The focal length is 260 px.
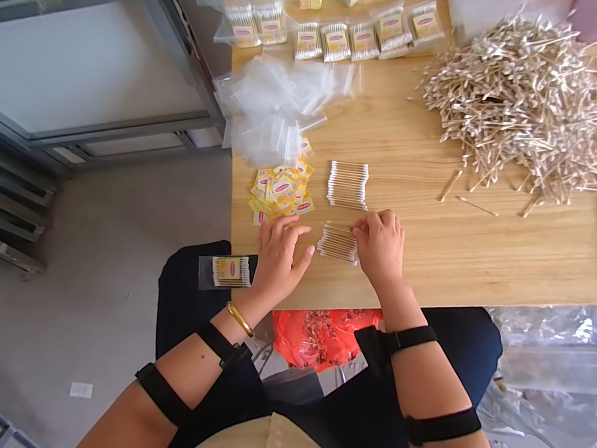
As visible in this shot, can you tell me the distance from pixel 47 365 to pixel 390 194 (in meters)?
1.398

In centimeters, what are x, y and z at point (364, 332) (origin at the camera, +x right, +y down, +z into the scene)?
(10.4, 17.0, 41.1)

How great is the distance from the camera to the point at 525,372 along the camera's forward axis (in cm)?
82.4

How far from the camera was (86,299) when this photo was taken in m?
1.114

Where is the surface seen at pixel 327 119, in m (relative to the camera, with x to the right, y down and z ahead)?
(0.061, -0.214, 0.541)

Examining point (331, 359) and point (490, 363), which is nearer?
point (490, 363)

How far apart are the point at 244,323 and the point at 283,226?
169 mm

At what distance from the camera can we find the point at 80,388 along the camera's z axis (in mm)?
1040

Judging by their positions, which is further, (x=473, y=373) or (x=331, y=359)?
(x=331, y=359)

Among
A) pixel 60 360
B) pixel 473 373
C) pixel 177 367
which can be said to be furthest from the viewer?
pixel 60 360

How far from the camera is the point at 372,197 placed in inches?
20.04

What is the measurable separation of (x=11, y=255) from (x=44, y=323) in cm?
31.1

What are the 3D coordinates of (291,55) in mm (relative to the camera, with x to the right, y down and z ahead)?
(-16, -364, 567)

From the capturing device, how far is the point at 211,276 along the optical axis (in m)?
0.525

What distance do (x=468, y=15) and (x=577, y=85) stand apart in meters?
0.231

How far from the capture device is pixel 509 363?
84.5cm

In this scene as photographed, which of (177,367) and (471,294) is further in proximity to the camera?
(471,294)

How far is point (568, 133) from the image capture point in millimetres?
442

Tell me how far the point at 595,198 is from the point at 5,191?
1640 mm

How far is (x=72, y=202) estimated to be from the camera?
1072 millimetres

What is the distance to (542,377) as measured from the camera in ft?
2.631

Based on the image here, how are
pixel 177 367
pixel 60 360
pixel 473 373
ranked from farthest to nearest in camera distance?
pixel 60 360
pixel 473 373
pixel 177 367

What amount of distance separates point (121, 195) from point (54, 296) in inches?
19.93
